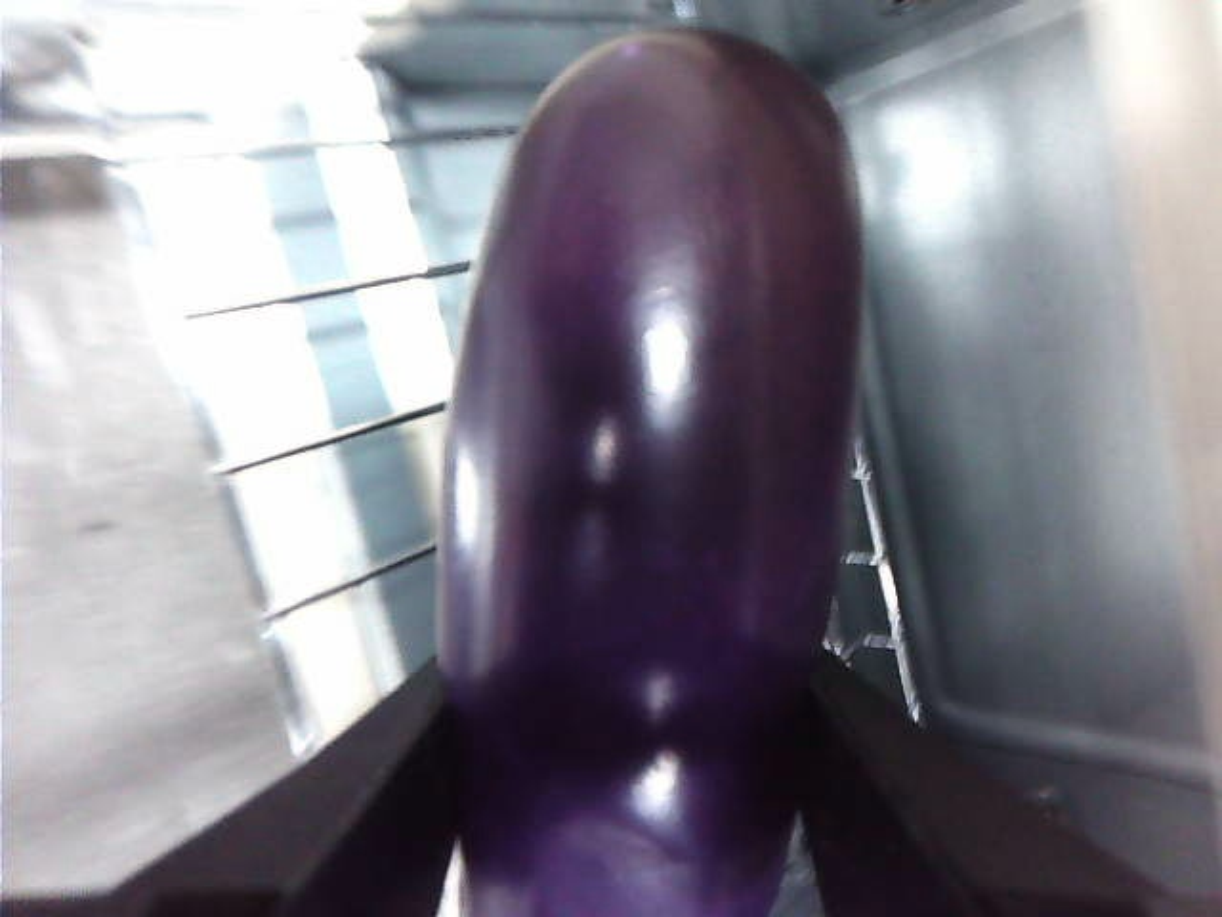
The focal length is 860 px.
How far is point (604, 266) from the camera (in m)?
0.08
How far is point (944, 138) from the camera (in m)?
0.28
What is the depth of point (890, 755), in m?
0.09
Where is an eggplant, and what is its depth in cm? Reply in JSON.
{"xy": [652, 478], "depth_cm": 7.9}
